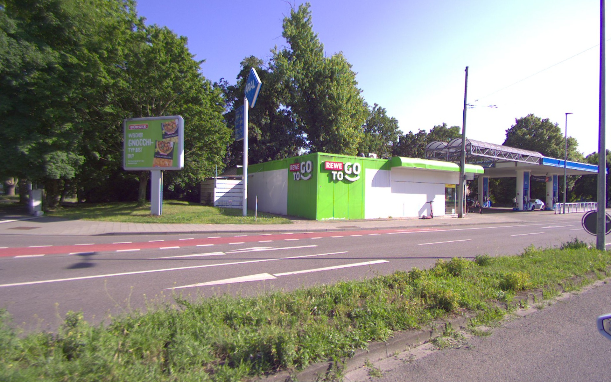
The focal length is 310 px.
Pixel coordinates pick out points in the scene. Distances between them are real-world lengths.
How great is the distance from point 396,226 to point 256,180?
12.8m

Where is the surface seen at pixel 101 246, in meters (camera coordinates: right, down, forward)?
(-5.98, 1.47, 9.06)

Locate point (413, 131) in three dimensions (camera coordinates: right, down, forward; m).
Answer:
(19.71, -11.17, 58.67)

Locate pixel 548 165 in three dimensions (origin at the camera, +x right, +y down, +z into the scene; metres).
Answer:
(26.67, -2.99, 34.71)

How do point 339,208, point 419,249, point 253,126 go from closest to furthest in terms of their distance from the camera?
1. point 419,249
2. point 339,208
3. point 253,126

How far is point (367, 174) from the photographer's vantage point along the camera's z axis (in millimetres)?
19978

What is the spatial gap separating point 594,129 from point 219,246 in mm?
10619

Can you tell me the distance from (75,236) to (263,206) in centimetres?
1377

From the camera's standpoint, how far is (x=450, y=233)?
41.7ft

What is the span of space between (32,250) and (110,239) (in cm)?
237

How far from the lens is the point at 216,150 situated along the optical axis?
69.0 feet

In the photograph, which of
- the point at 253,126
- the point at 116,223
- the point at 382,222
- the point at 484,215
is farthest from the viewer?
the point at 253,126

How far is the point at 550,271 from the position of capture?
5441mm

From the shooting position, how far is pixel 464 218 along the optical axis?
69.7ft

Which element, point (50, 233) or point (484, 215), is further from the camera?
point (484, 215)

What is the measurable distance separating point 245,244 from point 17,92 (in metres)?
19.2

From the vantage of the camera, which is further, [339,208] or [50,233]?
[339,208]

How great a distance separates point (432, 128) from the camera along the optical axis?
2465 inches

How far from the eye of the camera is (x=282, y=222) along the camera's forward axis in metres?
15.6

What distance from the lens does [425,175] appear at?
76.4ft

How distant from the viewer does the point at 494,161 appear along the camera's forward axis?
35.0 m

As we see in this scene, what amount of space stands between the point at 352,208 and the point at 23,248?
49.5 ft

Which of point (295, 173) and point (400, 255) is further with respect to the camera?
point (295, 173)
